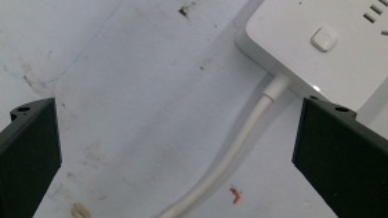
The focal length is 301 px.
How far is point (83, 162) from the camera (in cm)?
22.0
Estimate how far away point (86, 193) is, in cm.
21.9
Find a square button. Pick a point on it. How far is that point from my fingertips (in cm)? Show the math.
Where the fingertips would meet: pixel (176, 131), depth ~ 11.4 cm
Square button: pixel (325, 38), depth ~ 17.9 cm
Forward = object depth - fingertip depth = 17.9 - 11.4 = 6.5 cm
Right of the fingertips ~ 9.5 cm
Down from the fingertips ~ -5.2 cm
Distance = sqrt(forward**2 + right**2 + down**2) = sqrt(6.5**2 + 9.5**2 + (-5.2)**2) = 12.6 cm
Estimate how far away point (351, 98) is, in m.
0.179
